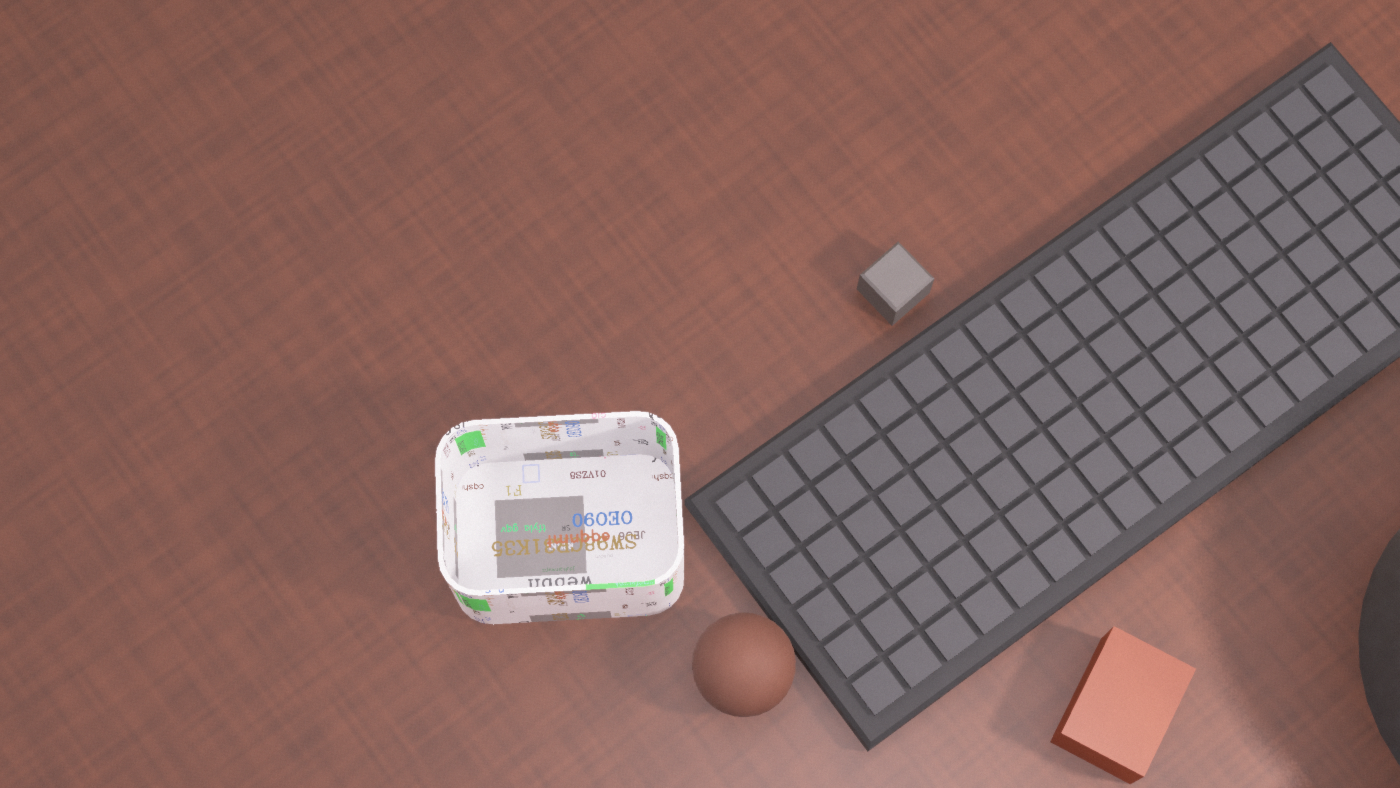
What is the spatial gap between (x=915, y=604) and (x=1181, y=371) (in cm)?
15.4

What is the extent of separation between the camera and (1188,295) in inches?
39.25

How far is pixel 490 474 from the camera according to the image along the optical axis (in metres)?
0.989

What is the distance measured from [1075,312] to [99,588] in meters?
0.433

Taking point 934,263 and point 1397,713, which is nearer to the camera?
point 1397,713

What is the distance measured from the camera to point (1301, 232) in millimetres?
1005

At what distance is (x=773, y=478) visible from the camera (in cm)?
97.5

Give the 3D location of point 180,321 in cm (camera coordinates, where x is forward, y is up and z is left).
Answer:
(101.0, 3.2, 22.8)

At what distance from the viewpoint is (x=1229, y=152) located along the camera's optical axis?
39.94 inches

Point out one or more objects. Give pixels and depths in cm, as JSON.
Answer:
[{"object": "block", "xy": [1123, 705], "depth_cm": 93.6}, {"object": "cube", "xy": [895, 283], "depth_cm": 99.2}]

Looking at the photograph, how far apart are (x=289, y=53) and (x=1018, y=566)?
39.9cm

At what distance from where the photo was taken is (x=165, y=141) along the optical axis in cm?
103.2

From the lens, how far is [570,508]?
38.79 inches

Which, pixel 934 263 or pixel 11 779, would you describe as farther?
pixel 934 263

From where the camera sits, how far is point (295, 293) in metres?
1.013

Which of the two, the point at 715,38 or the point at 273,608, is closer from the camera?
the point at 273,608

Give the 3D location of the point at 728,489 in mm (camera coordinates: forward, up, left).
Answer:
(976, -40, -12)

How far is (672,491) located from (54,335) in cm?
27.9
